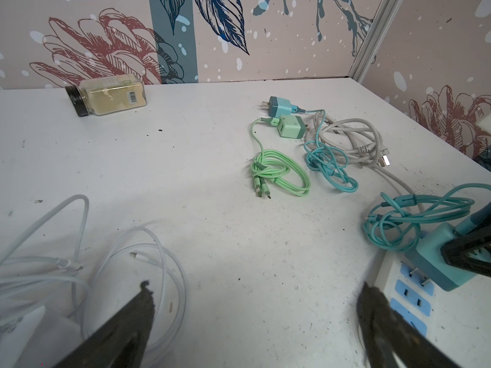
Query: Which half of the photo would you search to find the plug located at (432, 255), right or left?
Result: Right.
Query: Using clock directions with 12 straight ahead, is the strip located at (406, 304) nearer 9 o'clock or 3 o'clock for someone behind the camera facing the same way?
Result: 3 o'clock.
